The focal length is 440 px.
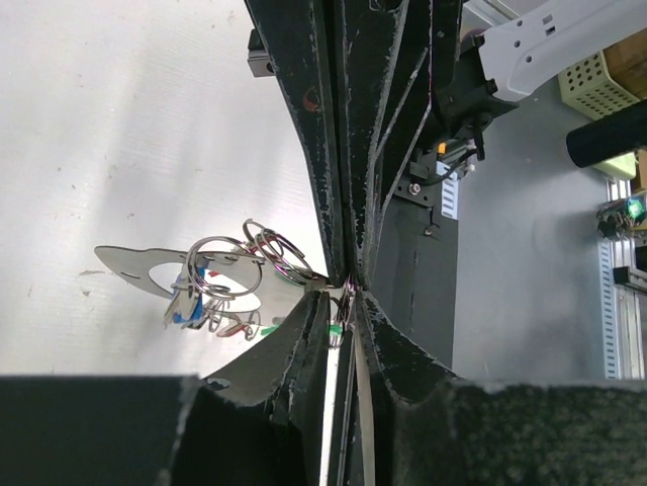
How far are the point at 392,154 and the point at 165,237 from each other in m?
0.282

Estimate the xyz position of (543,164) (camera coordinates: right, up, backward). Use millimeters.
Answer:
(354, 126, -688)

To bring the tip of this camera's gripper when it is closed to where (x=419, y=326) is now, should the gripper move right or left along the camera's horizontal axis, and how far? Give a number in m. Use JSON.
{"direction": "right", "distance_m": 0.104}

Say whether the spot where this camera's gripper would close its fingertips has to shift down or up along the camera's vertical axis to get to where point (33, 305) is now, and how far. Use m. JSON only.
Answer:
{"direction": "down", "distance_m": 0.026}

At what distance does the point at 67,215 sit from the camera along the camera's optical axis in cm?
35.2

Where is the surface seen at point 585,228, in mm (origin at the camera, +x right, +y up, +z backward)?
(443, 25, -716)

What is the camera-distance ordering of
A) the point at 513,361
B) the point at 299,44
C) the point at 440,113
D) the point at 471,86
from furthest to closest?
the point at 513,361 → the point at 440,113 → the point at 471,86 → the point at 299,44

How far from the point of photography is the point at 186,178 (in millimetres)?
403

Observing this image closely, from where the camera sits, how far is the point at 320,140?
0.122 metres

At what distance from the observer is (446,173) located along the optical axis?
0.531 meters

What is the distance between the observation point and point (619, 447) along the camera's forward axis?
29 millimetres

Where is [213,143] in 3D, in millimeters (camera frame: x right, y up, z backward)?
(-103, 94, -422)

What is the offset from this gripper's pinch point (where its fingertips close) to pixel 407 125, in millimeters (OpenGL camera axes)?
(25, 62, -8)

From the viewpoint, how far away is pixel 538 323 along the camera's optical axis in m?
0.610

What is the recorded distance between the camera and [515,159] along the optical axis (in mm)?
654

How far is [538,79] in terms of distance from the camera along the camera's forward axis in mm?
418

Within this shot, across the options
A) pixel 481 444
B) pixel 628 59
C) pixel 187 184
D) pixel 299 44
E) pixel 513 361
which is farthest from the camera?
pixel 628 59

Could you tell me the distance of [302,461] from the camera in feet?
0.203

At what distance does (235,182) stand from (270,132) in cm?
7.0

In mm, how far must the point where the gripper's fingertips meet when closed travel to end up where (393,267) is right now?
358

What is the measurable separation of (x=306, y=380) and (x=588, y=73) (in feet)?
2.682

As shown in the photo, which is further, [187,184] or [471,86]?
[471,86]

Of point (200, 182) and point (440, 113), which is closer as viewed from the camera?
point (200, 182)

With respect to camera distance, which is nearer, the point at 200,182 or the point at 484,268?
the point at 200,182

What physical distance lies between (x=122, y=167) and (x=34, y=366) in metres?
0.167

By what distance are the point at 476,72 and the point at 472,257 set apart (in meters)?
0.236
